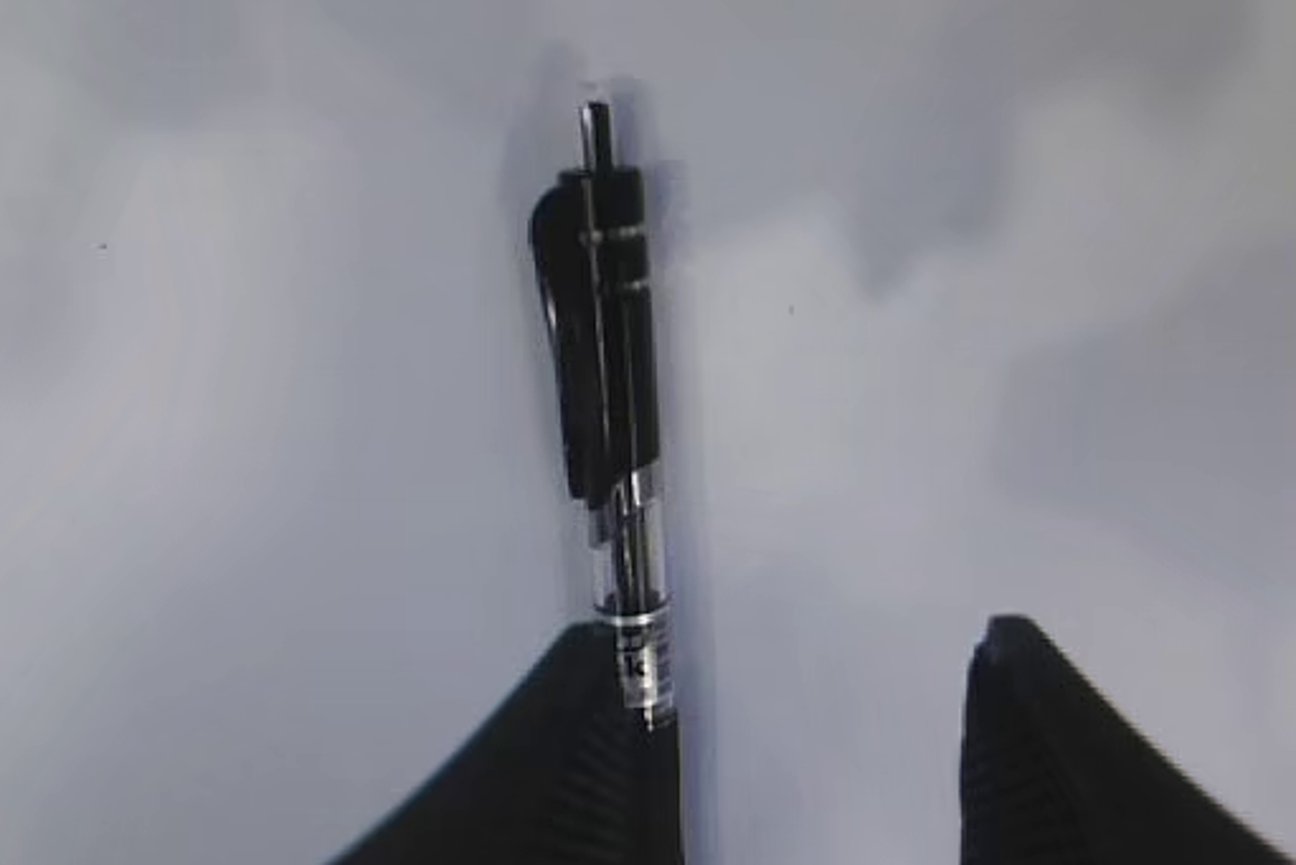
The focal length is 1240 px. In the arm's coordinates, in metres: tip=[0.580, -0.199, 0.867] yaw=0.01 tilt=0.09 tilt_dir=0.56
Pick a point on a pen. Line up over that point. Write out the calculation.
Pen: pixel (622, 447)
Spot straight below the gripper: (744, 388)
Error right in the picture ~ -0.018 m
Error up in the picture ~ -0.005 m
Picture right, in the arm's axes = (cos(yaw), sin(yaw)) = (cos(0.01), sin(0.01)) = (1.000, 0.010)
Picture up, in the arm's axes = (-sin(yaw), cos(yaw)) = (-0.010, 1.000)
Move = error right * picture right + error up * picture up = -0.018 * (1.000, 0.010) + (-0.005) * (-0.010, 1.000) = (-0.018, -0.005) m
New position = tip + move = (0.580, -0.199) + (-0.018, -0.005) = (0.562, -0.204) m
Distance to move = sqrt((-0.018)**2 + (-0.005)**2) = 0.019 m
Lined up already (within 0.02 m)? 0.019 < 0.02, so yes
